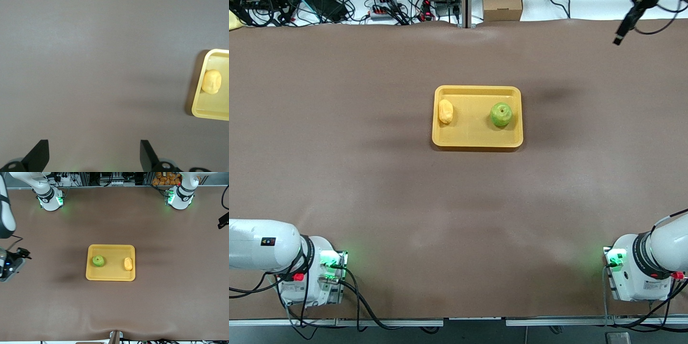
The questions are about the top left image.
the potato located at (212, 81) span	4in
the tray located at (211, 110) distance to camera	24in
